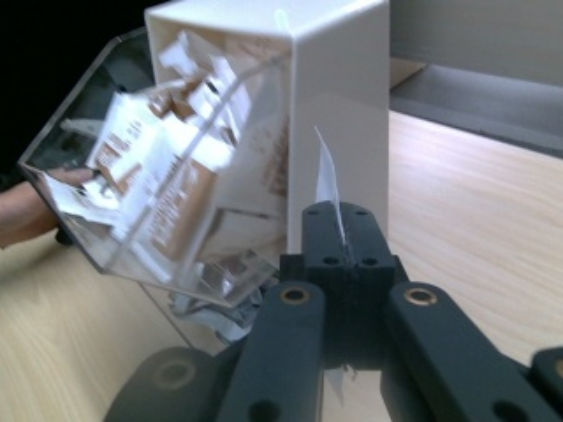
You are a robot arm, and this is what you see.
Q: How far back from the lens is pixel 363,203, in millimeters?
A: It's 243 mm away.
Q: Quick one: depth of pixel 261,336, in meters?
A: 0.060 m, roughly.
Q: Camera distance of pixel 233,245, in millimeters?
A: I'd say 190 mm.
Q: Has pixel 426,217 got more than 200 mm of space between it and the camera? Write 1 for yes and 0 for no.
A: 1
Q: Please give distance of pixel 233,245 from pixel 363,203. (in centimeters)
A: Straight line: 9.5 cm.
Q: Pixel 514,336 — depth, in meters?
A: About 0.293 m from the camera.
